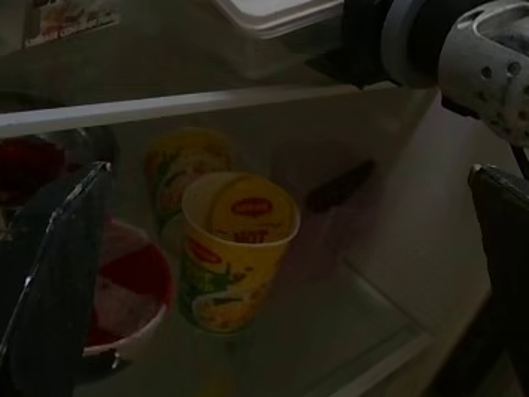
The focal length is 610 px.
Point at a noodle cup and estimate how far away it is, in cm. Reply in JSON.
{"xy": [236, 245], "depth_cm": 40.5}
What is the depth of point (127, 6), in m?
0.384
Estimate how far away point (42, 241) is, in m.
0.079
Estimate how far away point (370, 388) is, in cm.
47.3
